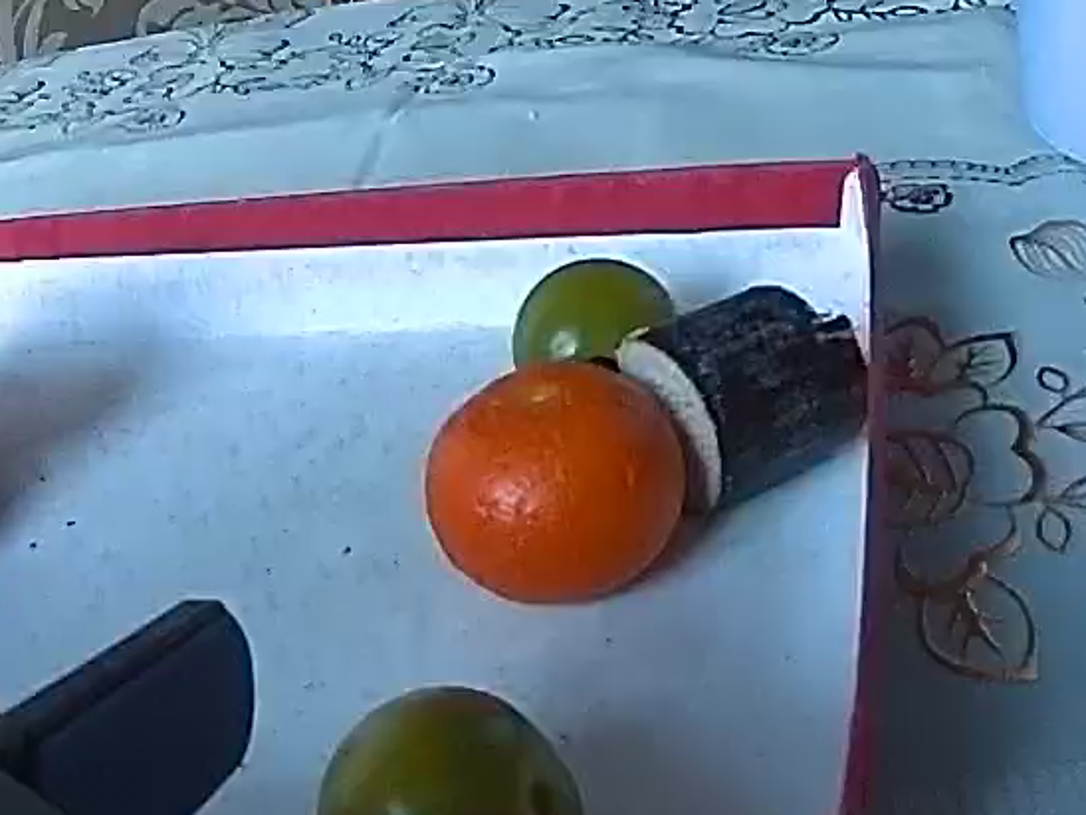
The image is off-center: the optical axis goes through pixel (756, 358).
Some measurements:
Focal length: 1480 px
Question: Estimate the offset from the camera to the small green lime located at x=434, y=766 in mm, expressed along x right, y down, z forward.
Answer: [-37, 63, 170]

